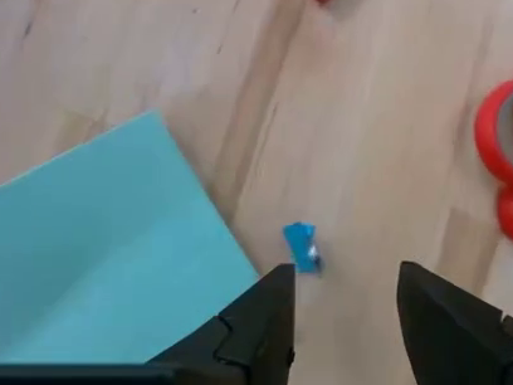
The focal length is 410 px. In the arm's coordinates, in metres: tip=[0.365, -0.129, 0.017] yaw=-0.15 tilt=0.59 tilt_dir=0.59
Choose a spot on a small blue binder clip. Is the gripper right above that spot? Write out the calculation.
Small blue binder clip: pixel (303, 249)
Going straight down, the gripper lands at: (309, 274)
Error right in the picture ≈ -0.002 m
Error up in the picture ≈ 0.009 m
Picture right, in the arm's axes = (cos(yaw), sin(yaw)) = (cos(-0.15), sin(-0.15)) = (0.989, -0.149)
Picture up, in the arm's axes = (-sin(yaw), cos(yaw)) = (0.149, 0.989)
Move = error right × picture right + error up × picture up = -0.002 × (0.989, -0.149) + 0.009 × (0.149, 0.989) = (-0.001, 0.009) m
New position = tip + move = (0.365, -0.129) + (-0.001, 0.009) = (0.364, -0.120) m
Distance to move = √((-0.001)² + 0.009²) = 0.009 m
Lined up (within 0.02 m)? 0.009 < 0.02, so yes
